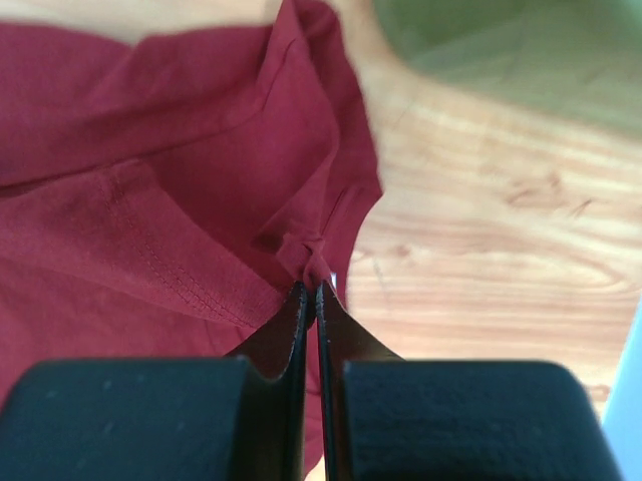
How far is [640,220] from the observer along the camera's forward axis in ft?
1.125

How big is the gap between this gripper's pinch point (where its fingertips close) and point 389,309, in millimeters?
156

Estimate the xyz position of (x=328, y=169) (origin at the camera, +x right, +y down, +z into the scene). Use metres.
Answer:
(0.007, -0.042, 0.239)

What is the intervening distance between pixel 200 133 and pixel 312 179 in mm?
70

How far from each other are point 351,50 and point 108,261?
192mm

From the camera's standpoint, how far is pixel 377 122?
25.8 cm

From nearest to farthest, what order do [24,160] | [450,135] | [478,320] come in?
[24,160]
[450,135]
[478,320]

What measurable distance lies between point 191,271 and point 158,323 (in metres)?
0.041

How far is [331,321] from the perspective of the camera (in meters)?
0.103

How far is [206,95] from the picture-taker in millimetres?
217

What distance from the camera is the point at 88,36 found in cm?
20.1

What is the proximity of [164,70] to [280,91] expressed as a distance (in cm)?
6.4

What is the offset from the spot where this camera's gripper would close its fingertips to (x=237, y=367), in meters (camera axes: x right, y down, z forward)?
(-0.006, -0.008, -0.113)

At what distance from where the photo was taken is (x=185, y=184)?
0.740 ft

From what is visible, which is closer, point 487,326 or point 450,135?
point 450,135

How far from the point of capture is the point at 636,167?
0.328m

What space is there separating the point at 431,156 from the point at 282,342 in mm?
221

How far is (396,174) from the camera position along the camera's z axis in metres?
0.270

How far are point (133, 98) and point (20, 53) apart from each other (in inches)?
2.23

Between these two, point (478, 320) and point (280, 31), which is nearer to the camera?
point (280, 31)

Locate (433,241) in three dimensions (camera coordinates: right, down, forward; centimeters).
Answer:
(8.7, 0.2, 28.9)

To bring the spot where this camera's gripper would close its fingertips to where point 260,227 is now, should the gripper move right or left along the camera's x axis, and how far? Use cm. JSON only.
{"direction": "left", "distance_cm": 3.3}

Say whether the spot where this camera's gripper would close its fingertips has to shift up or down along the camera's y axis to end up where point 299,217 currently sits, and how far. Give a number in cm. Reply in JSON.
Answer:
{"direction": "up", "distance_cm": 3.3}

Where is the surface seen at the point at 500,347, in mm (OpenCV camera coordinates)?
(157, 93, 330)

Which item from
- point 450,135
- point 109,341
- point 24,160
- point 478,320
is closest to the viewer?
point 24,160

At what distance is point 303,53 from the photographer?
0.218 meters
